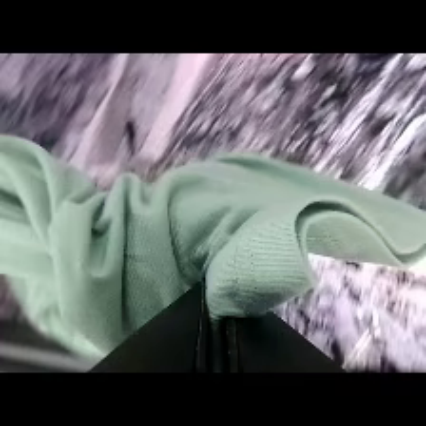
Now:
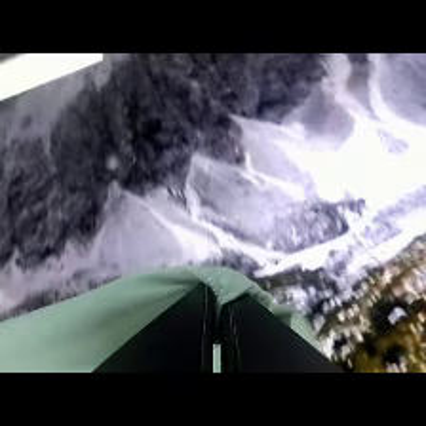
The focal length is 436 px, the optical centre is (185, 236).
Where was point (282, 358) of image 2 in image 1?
on the gripper
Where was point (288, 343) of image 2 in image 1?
on the gripper
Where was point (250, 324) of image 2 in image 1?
on the gripper
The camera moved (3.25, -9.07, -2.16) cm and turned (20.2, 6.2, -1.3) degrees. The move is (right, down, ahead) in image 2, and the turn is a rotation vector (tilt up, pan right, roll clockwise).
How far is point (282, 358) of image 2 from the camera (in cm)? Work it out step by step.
Match in image 1: it moves with the camera, so can't triangulate
Estimated depth ≈ 10.9 cm
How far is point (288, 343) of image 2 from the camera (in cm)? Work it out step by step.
Match in image 1: it moves with the camera, so can't triangulate
Estimated depth ≈ 11.7 cm
